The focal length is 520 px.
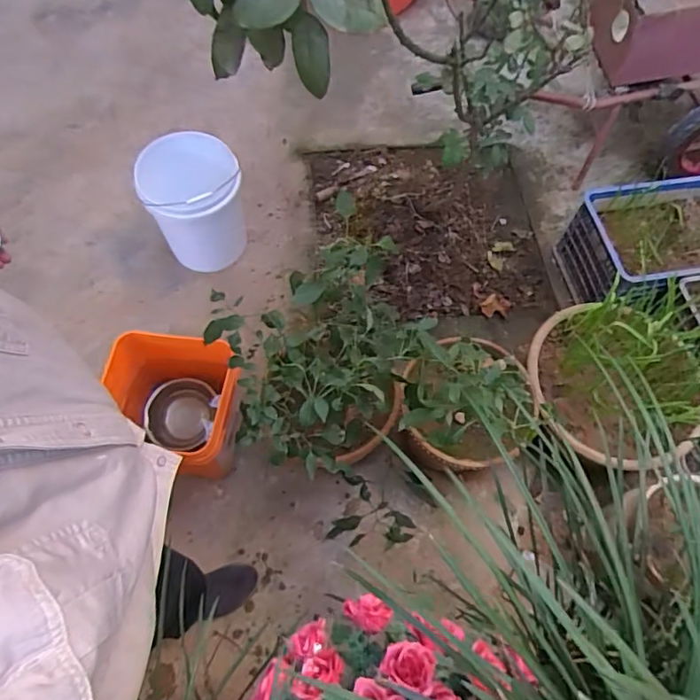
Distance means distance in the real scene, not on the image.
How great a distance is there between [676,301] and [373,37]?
165.8cm

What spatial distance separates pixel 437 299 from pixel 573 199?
2.381ft

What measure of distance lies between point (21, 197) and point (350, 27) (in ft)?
6.526

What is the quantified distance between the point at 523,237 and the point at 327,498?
1.109m

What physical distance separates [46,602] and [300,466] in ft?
4.022

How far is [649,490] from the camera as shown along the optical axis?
1159 mm

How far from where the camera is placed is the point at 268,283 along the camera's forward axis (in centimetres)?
176.6

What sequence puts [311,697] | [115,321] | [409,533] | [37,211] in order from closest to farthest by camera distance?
1. [311,697]
2. [409,533]
3. [115,321]
4. [37,211]

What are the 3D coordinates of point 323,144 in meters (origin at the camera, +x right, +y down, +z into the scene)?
(-0.102, -0.797, 2.009)

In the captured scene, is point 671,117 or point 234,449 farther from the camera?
point 671,117

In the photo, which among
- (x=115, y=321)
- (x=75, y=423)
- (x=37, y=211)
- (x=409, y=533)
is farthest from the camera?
(x=37, y=211)

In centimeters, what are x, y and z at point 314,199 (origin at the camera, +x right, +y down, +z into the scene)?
(-13.2, -55.0, 189.5)

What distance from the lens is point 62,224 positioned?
194.4cm

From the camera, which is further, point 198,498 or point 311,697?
point 198,498

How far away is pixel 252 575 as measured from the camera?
4.513 feet

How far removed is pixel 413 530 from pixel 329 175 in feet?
4.238

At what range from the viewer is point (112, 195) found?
1947mm

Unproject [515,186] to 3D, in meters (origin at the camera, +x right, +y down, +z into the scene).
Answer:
(0.616, -0.610, 1.929)

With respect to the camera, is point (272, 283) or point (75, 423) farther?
point (272, 283)

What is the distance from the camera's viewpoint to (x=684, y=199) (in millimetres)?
1620

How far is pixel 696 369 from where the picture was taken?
4.042ft

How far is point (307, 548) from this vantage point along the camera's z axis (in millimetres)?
1404

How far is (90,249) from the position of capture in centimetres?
185.7
